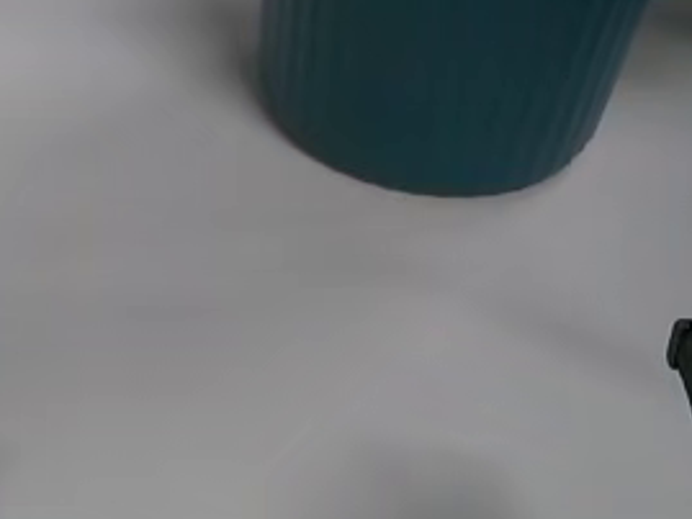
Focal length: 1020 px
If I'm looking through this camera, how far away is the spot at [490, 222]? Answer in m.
0.202m.
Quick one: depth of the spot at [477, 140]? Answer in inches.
7.8in.
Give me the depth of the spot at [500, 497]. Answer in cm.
14.7cm.
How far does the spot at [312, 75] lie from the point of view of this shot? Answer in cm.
19.9cm.
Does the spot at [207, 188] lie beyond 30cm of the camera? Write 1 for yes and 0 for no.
0
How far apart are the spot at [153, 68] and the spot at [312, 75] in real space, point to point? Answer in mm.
47mm.
